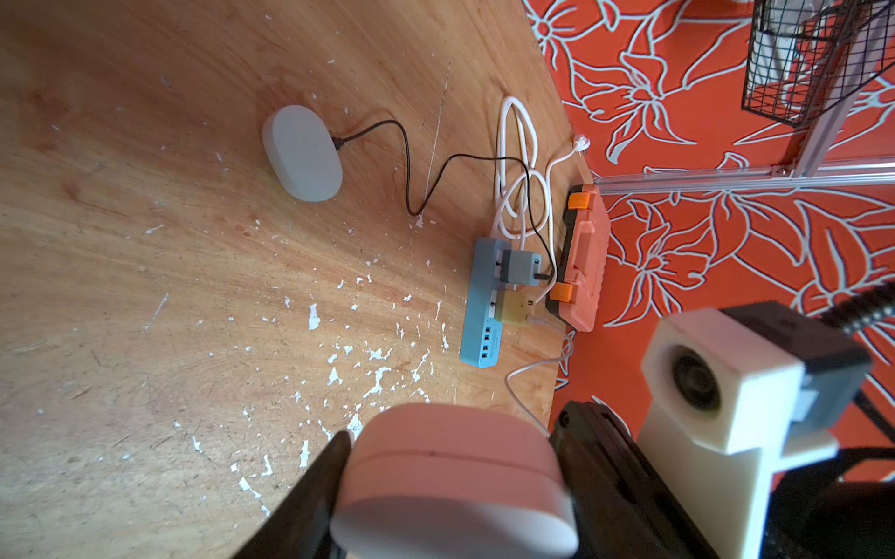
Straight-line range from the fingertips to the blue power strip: 30.9cm.
